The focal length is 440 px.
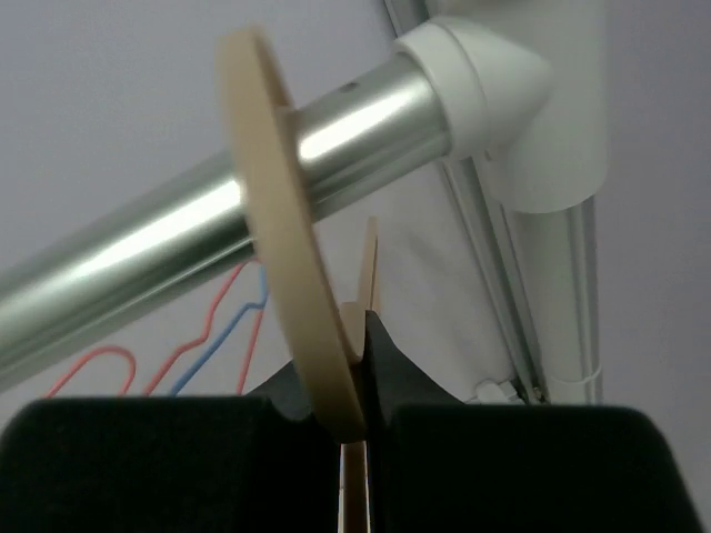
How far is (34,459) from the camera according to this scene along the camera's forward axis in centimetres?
3.2

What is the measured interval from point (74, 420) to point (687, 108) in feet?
1.211

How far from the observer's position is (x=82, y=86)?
9.66 inches

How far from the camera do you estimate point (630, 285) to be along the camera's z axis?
14.50 inches

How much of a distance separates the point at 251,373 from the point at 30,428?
15.47 inches

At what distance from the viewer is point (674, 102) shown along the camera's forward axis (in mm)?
284

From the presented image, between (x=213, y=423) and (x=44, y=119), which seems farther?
(x=44, y=119)

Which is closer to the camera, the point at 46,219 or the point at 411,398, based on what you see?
the point at 411,398

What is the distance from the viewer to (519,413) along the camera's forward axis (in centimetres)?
3.4

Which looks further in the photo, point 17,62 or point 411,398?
point 17,62

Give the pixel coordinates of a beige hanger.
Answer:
(291, 255)

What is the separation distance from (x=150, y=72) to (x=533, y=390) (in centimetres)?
52.9

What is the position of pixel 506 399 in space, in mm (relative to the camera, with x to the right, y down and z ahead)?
(184, 164, 546)

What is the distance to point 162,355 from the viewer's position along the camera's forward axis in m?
0.367

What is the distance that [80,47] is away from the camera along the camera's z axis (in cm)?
23.5

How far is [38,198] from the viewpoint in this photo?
0.891 feet

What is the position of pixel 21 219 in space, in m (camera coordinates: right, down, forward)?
(-0.218, -0.032, 0.276)

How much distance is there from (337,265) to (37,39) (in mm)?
235
